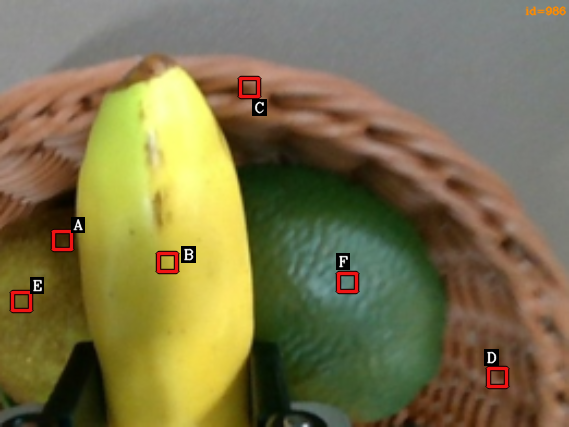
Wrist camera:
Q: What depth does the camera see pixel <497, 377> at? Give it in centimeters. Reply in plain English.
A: Pixel <497, 377> is at a depth of 20.8 cm.
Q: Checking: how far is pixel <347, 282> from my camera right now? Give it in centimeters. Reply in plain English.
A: Measured from the camera, pixel <347, 282> is 16.0 cm away.
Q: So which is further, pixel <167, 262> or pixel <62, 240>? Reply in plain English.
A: Given pixel <167, 262> and pixel <62, 240>, the farther one from the lens is pixel <62, 240>.
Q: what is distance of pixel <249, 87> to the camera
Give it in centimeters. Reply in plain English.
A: From the viewpoint of this photo, pixel <249, 87> is 15.0 cm away.
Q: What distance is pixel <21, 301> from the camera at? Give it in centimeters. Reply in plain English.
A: Pixel <21, 301> is at a depth of 16.3 cm.
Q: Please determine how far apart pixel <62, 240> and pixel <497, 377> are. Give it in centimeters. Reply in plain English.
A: The Euclidean distance from pixel <62, 240> to pixel <497, 377> measures 14.3 cm.
